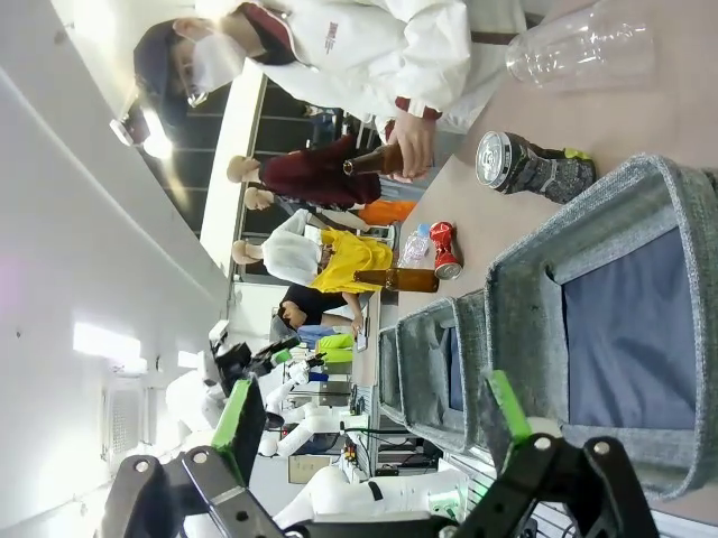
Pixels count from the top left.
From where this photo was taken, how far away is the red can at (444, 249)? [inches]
31.6
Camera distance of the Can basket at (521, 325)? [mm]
450
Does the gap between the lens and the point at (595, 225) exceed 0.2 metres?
Yes.
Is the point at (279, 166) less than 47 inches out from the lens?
No.
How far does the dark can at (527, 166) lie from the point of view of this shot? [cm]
35.8
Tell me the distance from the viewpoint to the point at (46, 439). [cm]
161.6
